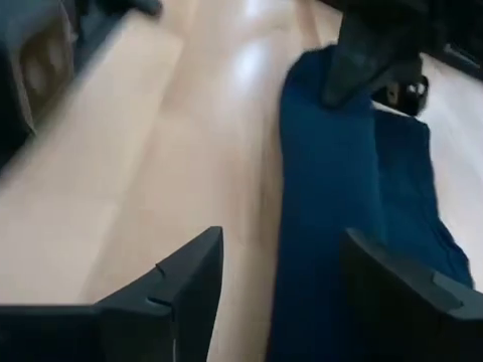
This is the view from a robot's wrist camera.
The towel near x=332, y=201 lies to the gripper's right.
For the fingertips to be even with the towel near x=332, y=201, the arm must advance 5.7cm.
